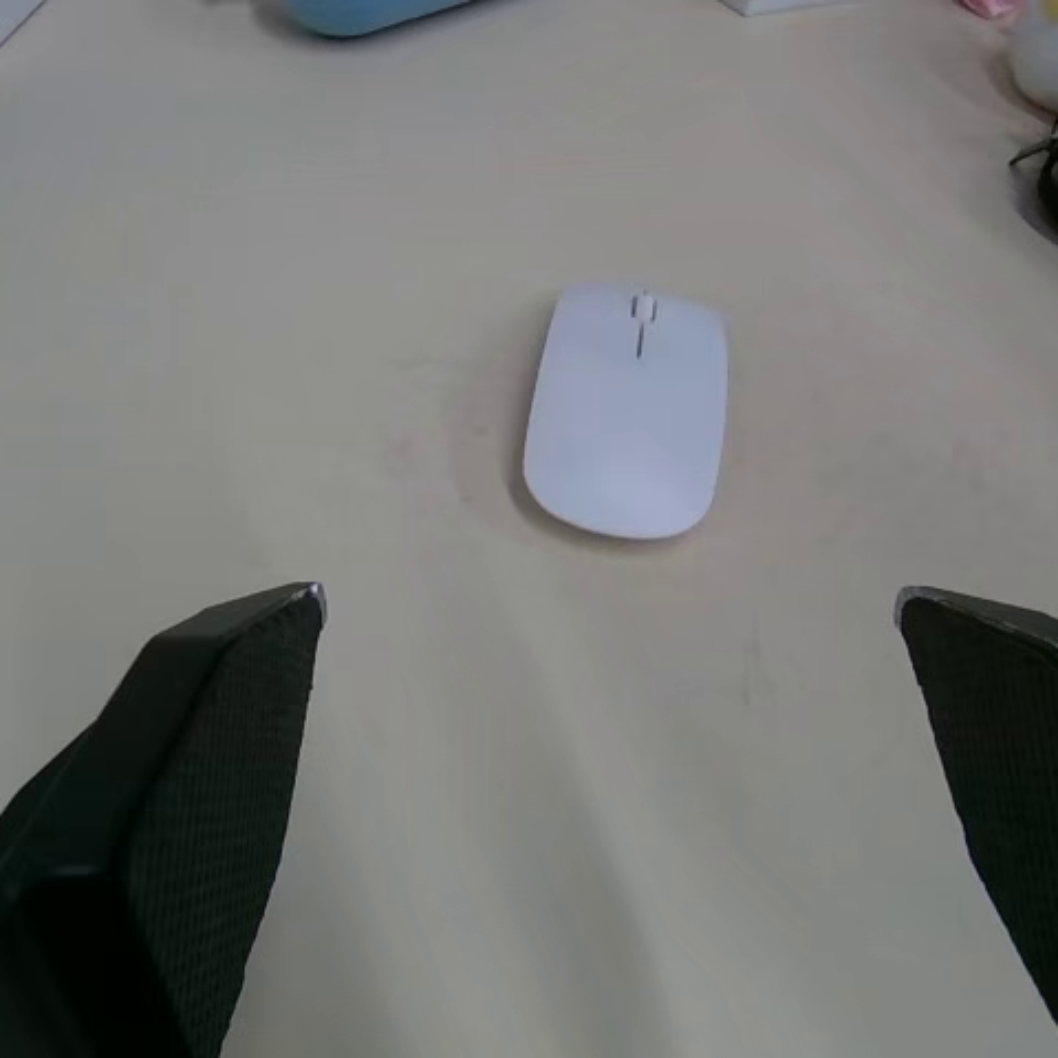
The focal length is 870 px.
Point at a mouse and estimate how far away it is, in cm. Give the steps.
Position in the image: (627, 408)
Opposite edges: (534, 396), (723, 429)
Apparent size = √((723 - 534)² + (429 - 396)²) = 192 px
Physical size ≈ 5.6 cm
Distance = focal length · physical size / apparent size = 870 · 5.6 / 192 = 25.4 cm
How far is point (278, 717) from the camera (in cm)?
8.6
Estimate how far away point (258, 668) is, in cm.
8.1
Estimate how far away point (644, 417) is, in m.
0.26
